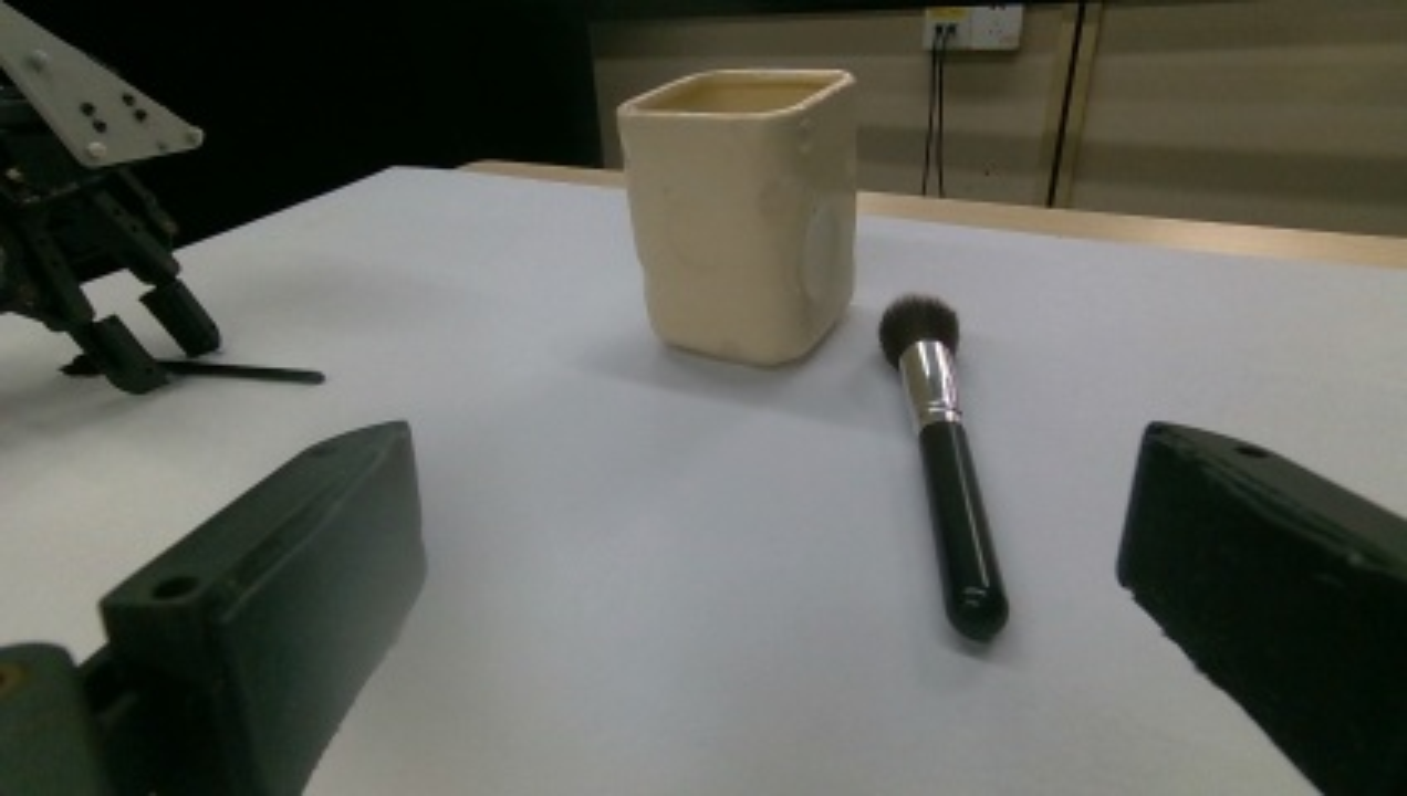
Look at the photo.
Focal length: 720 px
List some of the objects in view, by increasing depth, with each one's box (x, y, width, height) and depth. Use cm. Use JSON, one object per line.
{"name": "cream ceramic cup", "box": [617, 70, 239, 295], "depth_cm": 26.7}
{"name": "black makeup brush", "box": [879, 295, 130, 345], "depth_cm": 29.1}

